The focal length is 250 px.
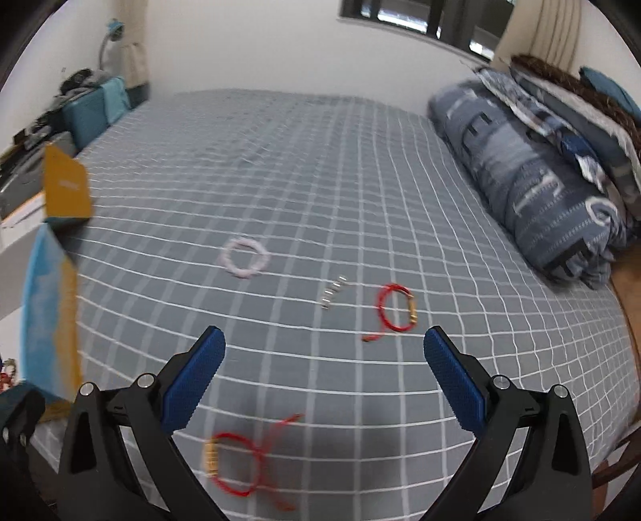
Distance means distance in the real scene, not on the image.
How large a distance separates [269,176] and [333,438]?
19.50 inches

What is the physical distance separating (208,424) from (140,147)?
2.723 ft

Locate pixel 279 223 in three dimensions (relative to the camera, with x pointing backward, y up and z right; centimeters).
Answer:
(-40.3, 6.3, -7.9)

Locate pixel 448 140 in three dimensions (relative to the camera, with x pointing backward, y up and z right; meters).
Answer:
(-0.805, 0.477, 0.477)

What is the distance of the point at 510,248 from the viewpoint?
46.8 centimetres

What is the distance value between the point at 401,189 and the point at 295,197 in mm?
256

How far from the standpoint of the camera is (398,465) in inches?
7.13

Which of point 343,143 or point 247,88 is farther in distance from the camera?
point 247,88

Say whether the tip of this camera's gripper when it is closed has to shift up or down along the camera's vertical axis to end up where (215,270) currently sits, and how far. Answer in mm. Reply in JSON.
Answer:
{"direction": "up", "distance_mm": 24}

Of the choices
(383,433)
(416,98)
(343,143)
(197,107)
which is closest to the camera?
(383,433)

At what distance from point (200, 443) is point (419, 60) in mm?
1274

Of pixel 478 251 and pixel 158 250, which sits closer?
pixel 158 250

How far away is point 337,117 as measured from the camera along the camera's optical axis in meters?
0.784

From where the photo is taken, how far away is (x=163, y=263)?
0.305m

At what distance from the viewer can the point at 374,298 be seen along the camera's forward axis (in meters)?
0.319

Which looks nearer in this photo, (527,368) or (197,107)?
(527,368)

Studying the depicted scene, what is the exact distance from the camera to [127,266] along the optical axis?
0.286m

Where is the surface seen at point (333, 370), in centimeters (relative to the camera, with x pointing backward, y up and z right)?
(-24.6, -11.7, 0.6)

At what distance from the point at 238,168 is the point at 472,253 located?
0.537m

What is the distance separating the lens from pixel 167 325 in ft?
0.795

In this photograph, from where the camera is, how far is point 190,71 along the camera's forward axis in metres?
0.784

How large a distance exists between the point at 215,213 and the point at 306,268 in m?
0.202

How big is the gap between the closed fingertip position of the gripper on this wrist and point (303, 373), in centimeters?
14.0

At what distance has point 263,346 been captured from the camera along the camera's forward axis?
9.95 inches

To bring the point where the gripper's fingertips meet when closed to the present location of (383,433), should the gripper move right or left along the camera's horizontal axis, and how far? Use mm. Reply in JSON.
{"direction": "right", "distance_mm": 56}

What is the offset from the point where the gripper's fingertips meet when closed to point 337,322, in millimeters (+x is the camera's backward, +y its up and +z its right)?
(-159, -36, 10)

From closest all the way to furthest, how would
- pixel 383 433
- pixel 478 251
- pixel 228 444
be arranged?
1. pixel 228 444
2. pixel 383 433
3. pixel 478 251
